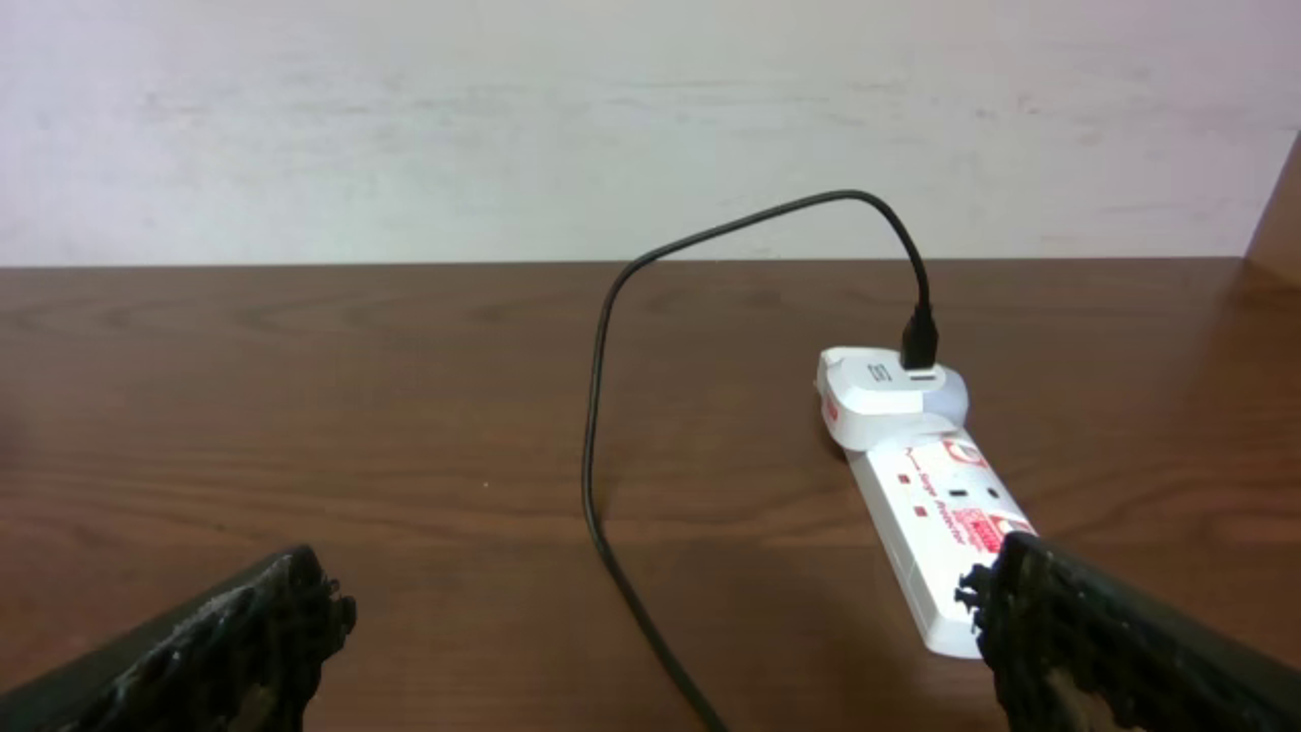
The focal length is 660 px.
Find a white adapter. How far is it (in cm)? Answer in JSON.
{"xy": [946, 515], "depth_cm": 29.5}
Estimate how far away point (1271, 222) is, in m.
0.589
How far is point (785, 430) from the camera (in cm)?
38.4
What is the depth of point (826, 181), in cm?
58.0
